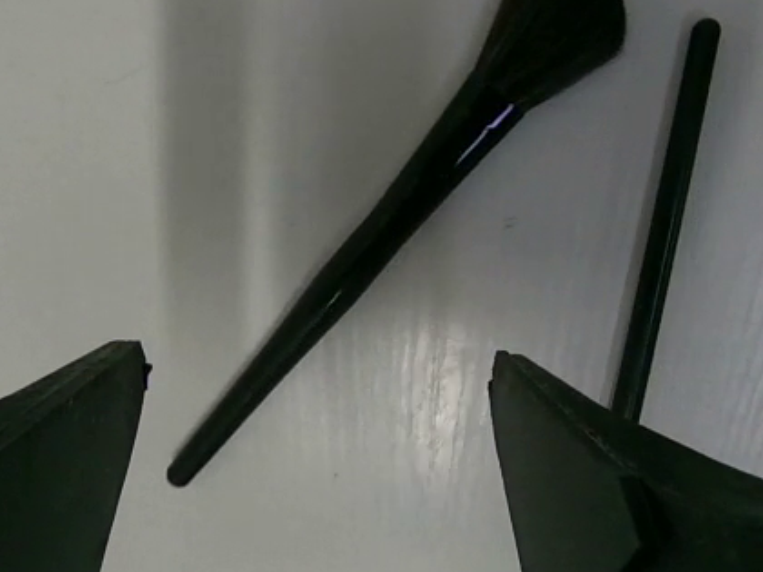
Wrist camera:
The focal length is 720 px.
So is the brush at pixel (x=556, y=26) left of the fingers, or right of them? right
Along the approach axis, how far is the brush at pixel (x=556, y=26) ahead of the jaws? 5.8 centimeters
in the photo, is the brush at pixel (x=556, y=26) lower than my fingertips no
